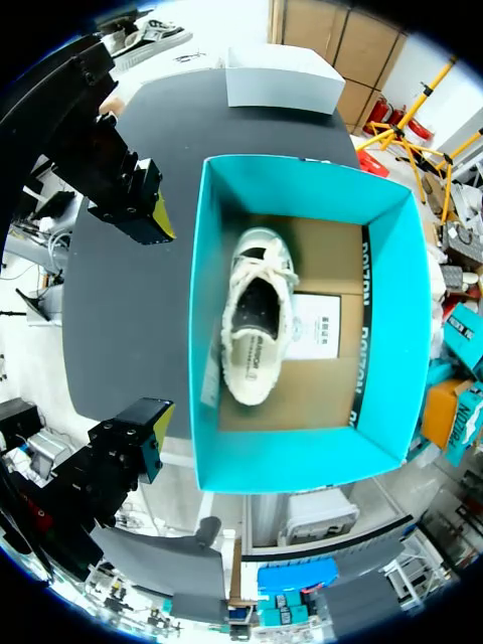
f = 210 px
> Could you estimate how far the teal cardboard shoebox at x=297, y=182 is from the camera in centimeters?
23.6 centimeters
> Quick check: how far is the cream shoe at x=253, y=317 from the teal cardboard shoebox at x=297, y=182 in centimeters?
19.5 centimeters
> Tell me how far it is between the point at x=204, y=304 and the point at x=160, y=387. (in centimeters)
21.3 centimeters
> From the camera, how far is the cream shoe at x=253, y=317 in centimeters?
26.5 centimeters
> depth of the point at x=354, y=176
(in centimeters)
19.9 centimeters
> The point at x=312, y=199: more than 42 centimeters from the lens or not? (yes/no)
no
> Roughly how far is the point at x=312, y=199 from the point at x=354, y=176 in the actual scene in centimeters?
8.5 centimeters
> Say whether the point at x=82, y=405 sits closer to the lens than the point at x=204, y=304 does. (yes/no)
no
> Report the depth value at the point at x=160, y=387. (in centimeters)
35.2 centimeters
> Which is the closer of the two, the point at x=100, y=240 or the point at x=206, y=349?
the point at x=206, y=349
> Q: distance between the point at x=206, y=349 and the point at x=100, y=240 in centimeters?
34.9 centimeters
